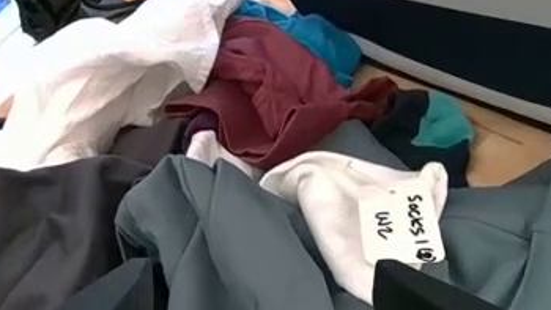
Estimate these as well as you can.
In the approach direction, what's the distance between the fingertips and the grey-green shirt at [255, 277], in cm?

Around 11.0 centimetres to go.

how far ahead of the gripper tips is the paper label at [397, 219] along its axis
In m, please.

0.126 metres ahead.

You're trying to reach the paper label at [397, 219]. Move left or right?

Right, no doubt.

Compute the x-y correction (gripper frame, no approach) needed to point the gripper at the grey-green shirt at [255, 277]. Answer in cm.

It's 0.6 centimetres right and 6.3 centimetres down.

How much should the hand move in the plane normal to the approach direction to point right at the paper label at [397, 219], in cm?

The gripper should go 7.4 centimetres right and 4.1 centimetres down.

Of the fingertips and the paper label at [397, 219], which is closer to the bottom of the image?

The fingertips are nearer the bottom of the image than the paper label at [397, 219].

